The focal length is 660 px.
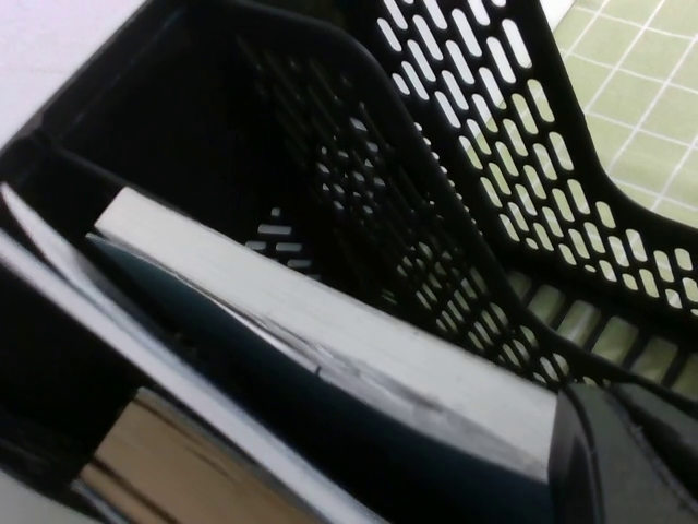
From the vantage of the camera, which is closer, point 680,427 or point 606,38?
point 680,427

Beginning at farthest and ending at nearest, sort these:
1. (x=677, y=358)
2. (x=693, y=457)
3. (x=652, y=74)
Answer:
(x=652, y=74) → (x=677, y=358) → (x=693, y=457)

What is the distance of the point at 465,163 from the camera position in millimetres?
348

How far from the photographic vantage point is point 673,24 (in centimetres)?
46.1

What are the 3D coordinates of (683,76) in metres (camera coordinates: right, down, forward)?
(0.223, -0.128, 0.437)

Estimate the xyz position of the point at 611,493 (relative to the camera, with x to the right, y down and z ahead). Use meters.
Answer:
(0.031, 0.026, 0.077)

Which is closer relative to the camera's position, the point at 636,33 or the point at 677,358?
the point at 677,358

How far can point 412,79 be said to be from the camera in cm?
32.2

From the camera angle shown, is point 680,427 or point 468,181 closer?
point 680,427

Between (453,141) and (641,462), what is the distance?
0.888ft

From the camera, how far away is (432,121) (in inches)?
13.27

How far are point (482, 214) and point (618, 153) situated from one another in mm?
113

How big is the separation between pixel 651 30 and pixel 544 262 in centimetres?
20.5

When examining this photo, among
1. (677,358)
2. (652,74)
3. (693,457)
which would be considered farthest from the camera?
(652,74)

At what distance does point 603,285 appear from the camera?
370mm

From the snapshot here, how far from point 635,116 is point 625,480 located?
403 millimetres

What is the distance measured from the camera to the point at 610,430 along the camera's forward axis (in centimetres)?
9.4

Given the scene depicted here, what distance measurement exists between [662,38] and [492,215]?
20.3 cm

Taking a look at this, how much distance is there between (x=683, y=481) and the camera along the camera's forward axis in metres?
0.083

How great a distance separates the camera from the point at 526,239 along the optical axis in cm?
38.0

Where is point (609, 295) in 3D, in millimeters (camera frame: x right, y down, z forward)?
(149, 13, 373)

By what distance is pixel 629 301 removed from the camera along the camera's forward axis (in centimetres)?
36.8

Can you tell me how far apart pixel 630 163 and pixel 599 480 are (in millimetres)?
377
